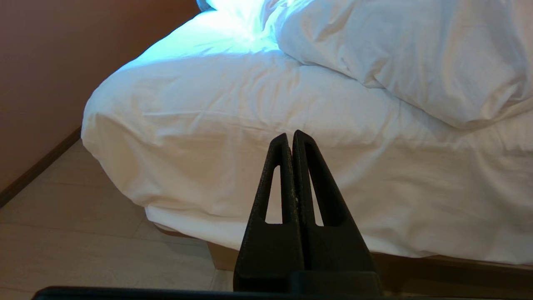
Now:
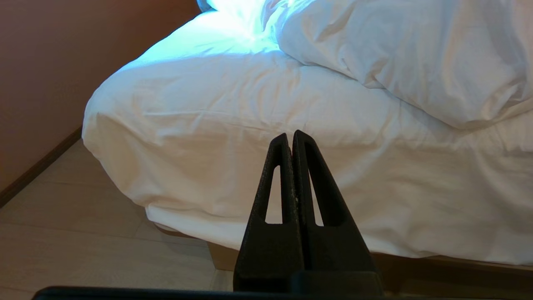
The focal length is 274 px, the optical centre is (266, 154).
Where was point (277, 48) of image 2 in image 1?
[276, 48]
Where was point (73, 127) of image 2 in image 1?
[72, 127]
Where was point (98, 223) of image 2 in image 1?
[98, 223]
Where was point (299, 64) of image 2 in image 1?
[298, 63]
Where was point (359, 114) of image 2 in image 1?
[359, 114]
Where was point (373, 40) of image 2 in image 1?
[372, 39]
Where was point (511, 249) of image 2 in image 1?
[511, 249]
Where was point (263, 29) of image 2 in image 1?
[262, 28]
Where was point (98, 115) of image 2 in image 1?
[97, 115]
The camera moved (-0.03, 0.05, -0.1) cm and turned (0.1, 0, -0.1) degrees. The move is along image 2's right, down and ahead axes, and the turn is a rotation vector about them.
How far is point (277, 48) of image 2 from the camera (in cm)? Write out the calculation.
Match in image 1: (276, 48)
Lens distortion: small
Corrected for the turn = (276, 48) rotated by (-0.1, 0, 0.1) degrees = (276, 49)
Disparity in x = 276 - 277 = -1 px, too small to triangulate
Depth by eye ~ 55.2 cm
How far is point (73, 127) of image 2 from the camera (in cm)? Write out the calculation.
Match in image 1: (72, 127)
Lens distortion: small
Corrected for the turn = (72, 127) rotated by (-0.1, 0, 0.1) degrees = (72, 127)
Disparity in x = 72 - 73 = -1 px, too small to triangulate
Depth by eye ~ 131.9 cm
